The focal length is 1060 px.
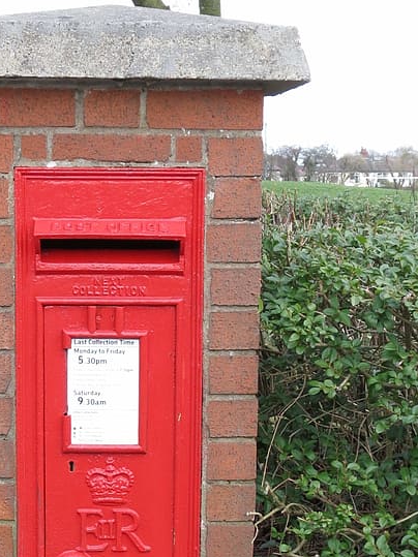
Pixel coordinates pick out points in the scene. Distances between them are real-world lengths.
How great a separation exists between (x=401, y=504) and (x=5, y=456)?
1.01 m

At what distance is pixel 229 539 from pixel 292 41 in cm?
113

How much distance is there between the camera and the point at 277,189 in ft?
21.5

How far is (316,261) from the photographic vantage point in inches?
109

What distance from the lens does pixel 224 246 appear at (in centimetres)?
241

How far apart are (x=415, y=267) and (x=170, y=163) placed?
0.72m

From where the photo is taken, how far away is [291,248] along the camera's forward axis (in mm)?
2961

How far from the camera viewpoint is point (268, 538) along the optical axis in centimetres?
294

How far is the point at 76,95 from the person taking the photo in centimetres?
239

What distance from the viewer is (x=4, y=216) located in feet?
7.73

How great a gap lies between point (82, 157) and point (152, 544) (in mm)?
901

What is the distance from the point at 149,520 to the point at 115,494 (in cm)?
10

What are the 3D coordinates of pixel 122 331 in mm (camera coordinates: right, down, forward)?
(-192, 117, 2357)

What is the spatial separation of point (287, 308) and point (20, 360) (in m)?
0.70

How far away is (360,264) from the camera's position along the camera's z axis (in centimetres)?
284

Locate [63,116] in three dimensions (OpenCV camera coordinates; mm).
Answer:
(-323, -357, 2387)

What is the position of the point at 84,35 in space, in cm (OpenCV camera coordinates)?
(-27, -52, 235)

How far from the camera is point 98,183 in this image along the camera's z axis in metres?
2.37

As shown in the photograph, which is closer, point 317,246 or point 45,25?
point 45,25

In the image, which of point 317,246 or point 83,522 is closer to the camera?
point 83,522
